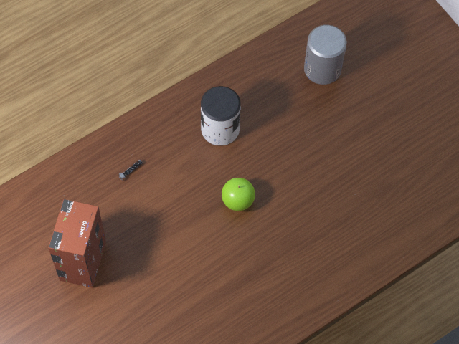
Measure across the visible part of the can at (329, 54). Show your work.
Actual size ≈ 7.2 cm
Endpoints: (306, 51), (344, 57)
Apparent size = √((344 − 306)² + (57 − 51)²) = 38 px
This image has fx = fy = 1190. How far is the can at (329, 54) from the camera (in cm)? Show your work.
Depth = focal length × actual size ÷ apparent size = 1190 × 7.2 ÷ 38 = 225.5 cm
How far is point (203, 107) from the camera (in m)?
2.184
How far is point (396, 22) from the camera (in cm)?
239.5
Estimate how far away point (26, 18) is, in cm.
311.1
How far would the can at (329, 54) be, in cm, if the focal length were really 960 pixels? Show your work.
Depth = focal length × actual size ÷ apparent size = 960 × 7.2 ÷ 38 = 181.9 cm
